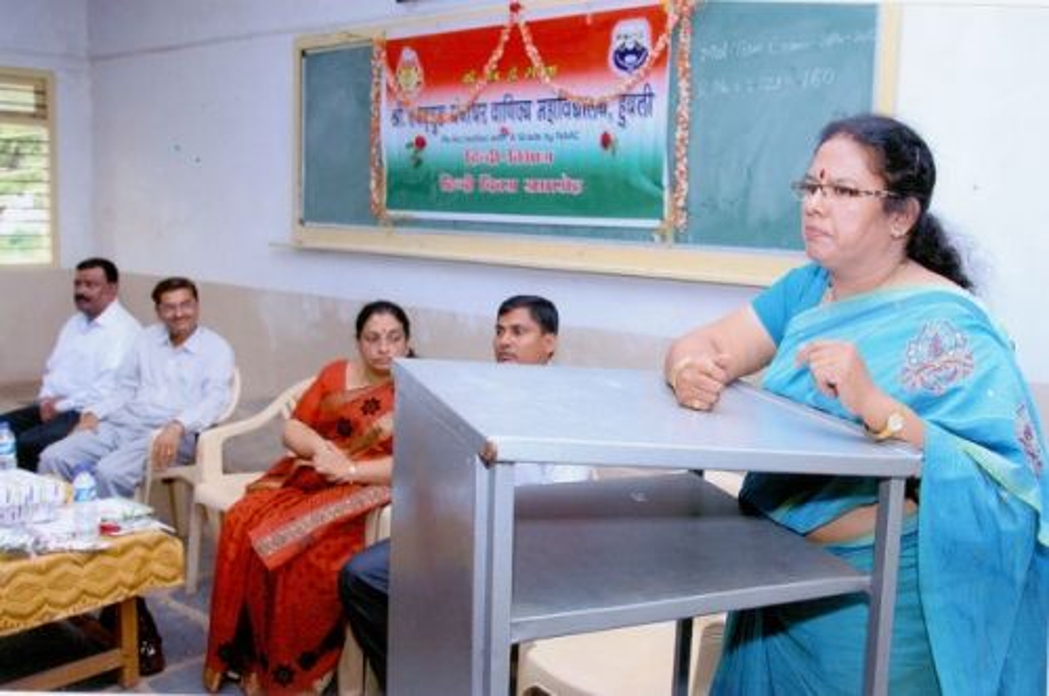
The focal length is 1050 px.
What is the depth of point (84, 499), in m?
3.047
